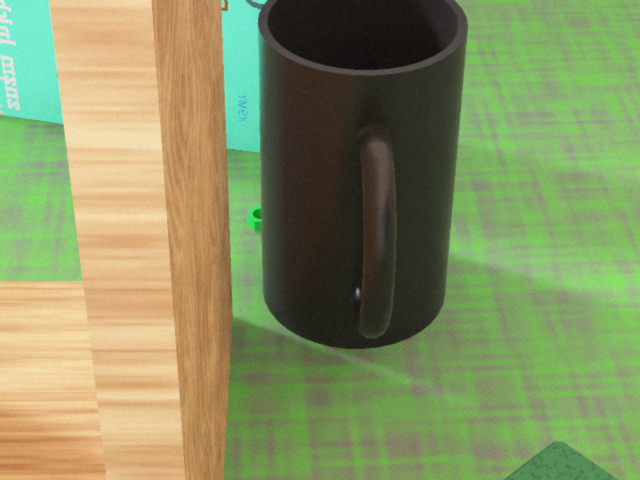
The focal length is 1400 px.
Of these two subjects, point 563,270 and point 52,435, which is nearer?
point 52,435

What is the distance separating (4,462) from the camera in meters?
0.418

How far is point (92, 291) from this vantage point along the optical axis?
0.858 ft

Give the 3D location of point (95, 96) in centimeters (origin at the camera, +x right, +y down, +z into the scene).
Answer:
(-3.8, -2.4, 23.5)

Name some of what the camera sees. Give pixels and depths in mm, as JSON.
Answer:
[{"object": "mug", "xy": [330, 150], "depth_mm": 435}]

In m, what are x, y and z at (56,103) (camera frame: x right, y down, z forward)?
(-0.111, -0.057, 0.586)

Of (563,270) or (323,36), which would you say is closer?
(323,36)

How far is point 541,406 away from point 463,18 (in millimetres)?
130

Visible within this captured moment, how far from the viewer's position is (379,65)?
486 millimetres

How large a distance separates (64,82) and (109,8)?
1.6cm

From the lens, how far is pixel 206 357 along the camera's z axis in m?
0.358

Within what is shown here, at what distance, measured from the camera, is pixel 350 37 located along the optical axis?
0.480 meters

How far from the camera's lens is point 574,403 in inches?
18.27

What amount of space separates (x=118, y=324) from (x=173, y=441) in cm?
3.3

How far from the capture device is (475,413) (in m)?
0.460

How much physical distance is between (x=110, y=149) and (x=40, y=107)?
1.180ft

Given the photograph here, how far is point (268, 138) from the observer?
0.452 m

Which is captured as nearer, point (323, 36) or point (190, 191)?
point (190, 191)
